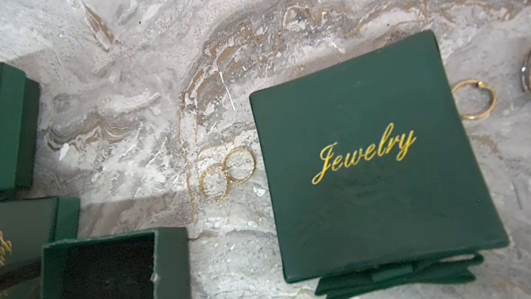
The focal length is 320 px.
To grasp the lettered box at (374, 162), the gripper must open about 8.4 cm.
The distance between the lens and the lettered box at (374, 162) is 13.8 cm.
